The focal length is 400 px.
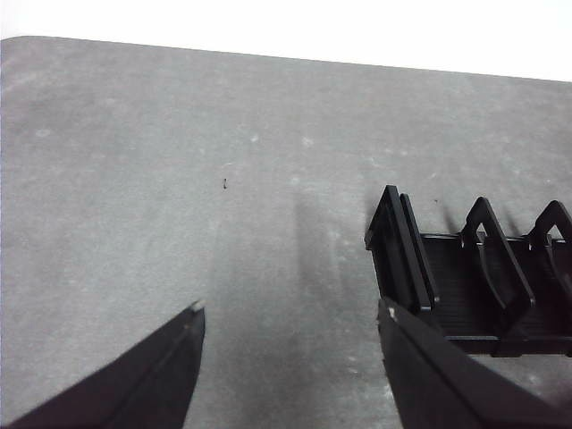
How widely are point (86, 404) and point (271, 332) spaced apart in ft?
0.87

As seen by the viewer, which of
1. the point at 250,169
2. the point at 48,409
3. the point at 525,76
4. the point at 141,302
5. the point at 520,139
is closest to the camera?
the point at 48,409

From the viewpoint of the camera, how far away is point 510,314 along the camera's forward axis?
0.31 m

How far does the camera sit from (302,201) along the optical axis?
431mm

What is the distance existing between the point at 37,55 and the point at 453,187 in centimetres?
57.8

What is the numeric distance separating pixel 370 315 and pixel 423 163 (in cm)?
22.6

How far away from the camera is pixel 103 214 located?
392 mm

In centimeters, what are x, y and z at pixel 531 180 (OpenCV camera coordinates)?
(28.7, -4.1, 49.1)

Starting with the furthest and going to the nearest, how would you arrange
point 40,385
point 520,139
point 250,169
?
point 520,139, point 250,169, point 40,385

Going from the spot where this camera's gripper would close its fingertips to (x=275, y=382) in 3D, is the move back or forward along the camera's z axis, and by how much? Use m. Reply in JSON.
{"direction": "forward", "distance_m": 0.183}

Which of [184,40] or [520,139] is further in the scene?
[184,40]

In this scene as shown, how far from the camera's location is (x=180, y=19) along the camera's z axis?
1.935 ft

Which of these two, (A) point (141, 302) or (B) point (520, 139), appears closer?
(A) point (141, 302)

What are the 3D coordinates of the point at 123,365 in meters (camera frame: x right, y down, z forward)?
(-0.036, 0.032, 0.086)

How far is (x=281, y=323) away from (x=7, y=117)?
15.87 inches

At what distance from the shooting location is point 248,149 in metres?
0.48

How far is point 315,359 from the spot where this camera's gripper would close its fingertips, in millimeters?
215

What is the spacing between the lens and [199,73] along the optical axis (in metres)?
0.57

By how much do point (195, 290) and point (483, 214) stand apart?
0.839 ft

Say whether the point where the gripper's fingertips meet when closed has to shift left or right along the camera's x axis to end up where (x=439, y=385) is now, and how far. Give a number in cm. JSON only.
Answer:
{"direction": "right", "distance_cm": 2.8}

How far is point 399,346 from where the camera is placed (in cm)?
10.0

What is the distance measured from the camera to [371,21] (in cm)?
59.5

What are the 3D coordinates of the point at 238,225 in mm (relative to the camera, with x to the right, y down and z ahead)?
(-54, 11, 401)

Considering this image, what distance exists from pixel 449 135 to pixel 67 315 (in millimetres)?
476

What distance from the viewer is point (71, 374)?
295 millimetres

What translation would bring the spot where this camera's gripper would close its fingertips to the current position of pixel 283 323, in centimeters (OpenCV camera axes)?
(-0.8, 6.1, 21.5)
